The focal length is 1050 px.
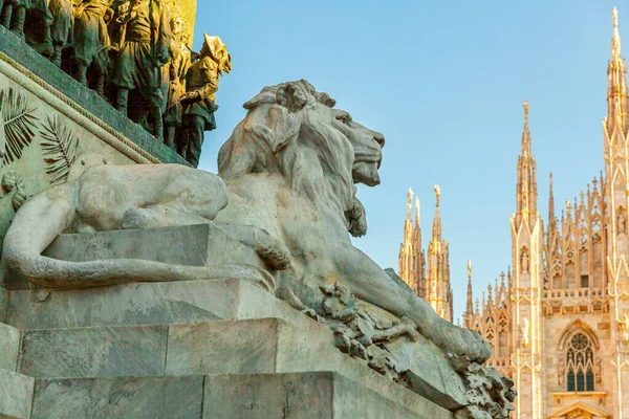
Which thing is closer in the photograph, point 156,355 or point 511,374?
point 156,355

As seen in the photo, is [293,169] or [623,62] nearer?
[293,169]

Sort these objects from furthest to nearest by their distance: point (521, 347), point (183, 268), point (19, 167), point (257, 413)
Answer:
point (521, 347), point (19, 167), point (183, 268), point (257, 413)

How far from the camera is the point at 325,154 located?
170 inches

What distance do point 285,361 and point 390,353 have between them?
838 mm

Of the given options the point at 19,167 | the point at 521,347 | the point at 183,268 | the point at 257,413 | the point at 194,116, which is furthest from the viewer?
the point at 521,347

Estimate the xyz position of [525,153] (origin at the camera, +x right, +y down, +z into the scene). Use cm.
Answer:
(704, -187, 3497)

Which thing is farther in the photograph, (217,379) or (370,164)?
(370,164)

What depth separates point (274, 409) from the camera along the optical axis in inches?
107

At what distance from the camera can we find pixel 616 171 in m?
33.6

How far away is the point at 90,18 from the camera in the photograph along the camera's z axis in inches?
196

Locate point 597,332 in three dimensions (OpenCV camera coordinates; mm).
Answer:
(8839, 3854, 32812)

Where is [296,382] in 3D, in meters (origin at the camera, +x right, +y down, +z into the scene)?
(-0.05, 0.45, 2.72)

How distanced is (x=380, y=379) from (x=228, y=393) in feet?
2.36

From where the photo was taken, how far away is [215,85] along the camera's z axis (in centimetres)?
592

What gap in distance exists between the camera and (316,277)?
3930 millimetres

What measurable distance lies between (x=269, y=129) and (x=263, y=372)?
153cm

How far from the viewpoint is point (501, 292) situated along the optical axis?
34.8 m

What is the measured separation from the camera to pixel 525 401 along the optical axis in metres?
32.2

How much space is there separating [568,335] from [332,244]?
3053cm

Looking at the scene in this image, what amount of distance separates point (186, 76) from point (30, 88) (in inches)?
70.4

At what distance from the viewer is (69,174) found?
4.34 m

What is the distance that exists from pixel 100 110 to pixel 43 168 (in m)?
0.63
